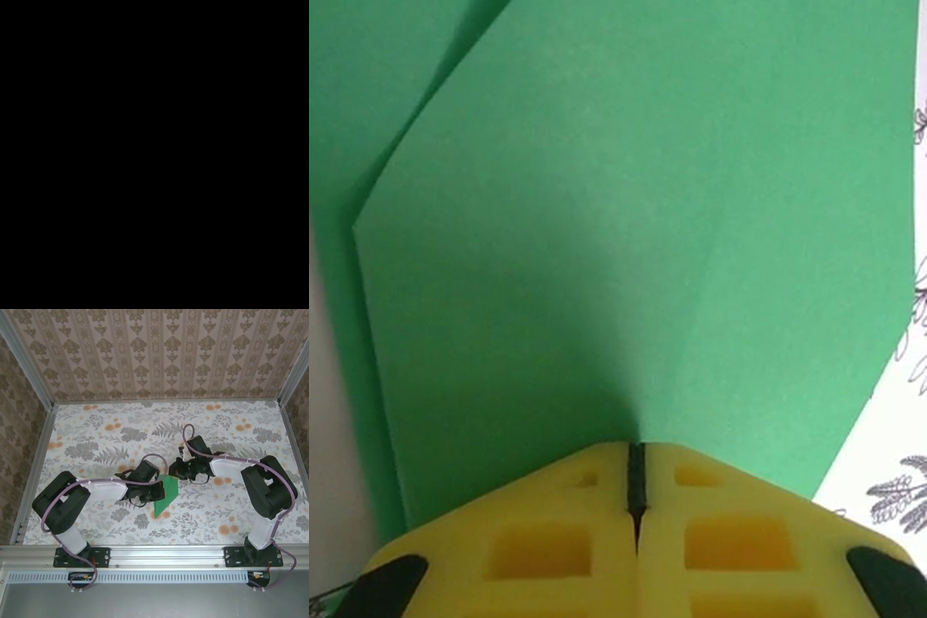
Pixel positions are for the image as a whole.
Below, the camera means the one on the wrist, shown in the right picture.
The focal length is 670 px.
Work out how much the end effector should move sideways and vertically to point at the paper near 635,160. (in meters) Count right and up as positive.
(0.000, 0.043)
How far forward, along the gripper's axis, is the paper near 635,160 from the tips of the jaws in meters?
0.010
